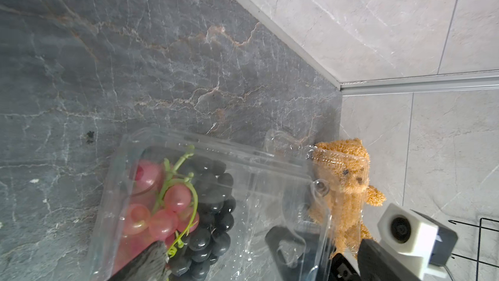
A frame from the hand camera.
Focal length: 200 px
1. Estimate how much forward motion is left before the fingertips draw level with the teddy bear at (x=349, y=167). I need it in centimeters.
29.8 centimeters
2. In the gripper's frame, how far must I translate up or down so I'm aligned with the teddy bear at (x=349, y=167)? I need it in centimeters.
15.2 centimeters down
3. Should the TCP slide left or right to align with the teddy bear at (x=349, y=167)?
Right
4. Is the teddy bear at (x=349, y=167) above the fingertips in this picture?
Yes
